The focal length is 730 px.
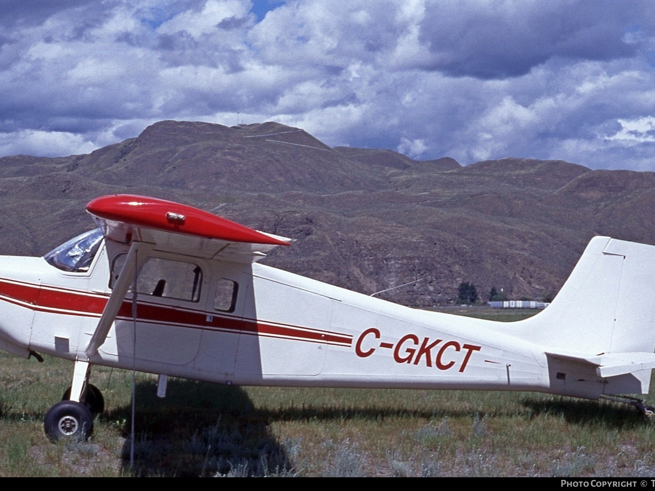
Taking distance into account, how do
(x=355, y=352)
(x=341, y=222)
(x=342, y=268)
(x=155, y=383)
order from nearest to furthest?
(x=355, y=352) < (x=155, y=383) < (x=342, y=268) < (x=341, y=222)

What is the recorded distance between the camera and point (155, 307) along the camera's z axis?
8.18 metres

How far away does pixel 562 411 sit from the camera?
9636 mm

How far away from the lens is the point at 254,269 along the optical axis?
8.42m

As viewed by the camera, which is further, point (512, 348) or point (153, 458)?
point (512, 348)

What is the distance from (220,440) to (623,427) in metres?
4.79

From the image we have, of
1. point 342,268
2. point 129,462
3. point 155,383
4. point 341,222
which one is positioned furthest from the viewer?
point 341,222

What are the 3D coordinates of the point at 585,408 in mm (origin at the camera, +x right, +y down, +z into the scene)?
(3428, 2168, 9830)

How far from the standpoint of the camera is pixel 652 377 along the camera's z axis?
13.5 meters

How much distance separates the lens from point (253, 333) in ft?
27.5

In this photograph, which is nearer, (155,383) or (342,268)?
(155,383)

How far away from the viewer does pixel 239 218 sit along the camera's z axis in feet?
196

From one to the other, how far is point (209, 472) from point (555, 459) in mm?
3589

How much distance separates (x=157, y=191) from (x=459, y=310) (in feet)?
130

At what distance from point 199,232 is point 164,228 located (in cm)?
31

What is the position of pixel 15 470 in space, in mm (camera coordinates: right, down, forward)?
(-2815, 2034, 6459)

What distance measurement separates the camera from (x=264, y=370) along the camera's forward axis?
8399 millimetres

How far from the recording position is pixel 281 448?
25.0ft

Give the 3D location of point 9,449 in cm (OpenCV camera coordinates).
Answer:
(-310, 198, 696)

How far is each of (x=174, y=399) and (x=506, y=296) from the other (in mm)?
54784

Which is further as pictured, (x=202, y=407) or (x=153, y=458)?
(x=202, y=407)

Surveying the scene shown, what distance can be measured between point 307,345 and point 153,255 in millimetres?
2062

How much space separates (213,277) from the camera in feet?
27.2
